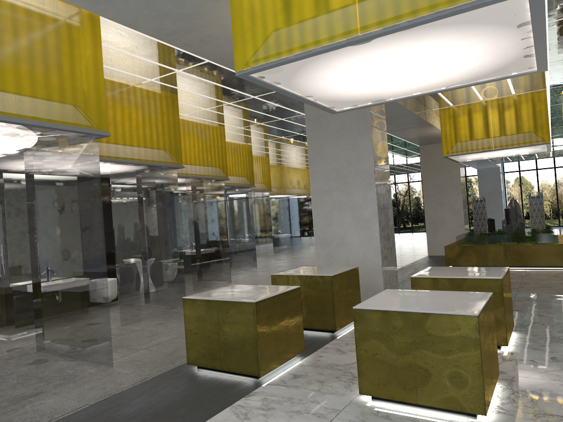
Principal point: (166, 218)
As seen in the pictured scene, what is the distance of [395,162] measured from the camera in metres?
35.1

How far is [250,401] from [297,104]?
11371mm

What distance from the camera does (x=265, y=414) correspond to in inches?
217

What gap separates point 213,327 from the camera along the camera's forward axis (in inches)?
276

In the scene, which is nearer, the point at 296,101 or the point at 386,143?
the point at 386,143

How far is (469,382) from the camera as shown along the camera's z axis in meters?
4.95

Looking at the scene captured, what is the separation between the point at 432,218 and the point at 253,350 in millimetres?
19922

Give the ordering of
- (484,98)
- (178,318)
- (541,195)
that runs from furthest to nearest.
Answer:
1. (541,195)
2. (484,98)
3. (178,318)

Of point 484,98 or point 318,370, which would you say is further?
point 484,98

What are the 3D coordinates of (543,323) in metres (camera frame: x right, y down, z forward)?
(7.00, 1.97, 8.75)

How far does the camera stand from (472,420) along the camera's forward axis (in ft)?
16.5

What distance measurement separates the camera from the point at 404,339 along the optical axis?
5340mm

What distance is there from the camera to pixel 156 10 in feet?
22.0

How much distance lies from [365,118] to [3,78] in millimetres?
8578

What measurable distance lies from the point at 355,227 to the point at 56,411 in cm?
851

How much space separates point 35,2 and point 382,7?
4.77 m

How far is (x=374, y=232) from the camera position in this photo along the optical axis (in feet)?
37.0

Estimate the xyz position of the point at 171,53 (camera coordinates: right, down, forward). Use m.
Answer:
(0.10, -3.46, 9.84)

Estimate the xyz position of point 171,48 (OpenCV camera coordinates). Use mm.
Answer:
(90, -3468, 9562)

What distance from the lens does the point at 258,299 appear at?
6.71 meters

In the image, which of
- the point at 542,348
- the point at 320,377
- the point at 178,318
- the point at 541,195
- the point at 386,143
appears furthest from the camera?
the point at 541,195

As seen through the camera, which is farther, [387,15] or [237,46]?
[237,46]

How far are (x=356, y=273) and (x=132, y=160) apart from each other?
5.69 metres
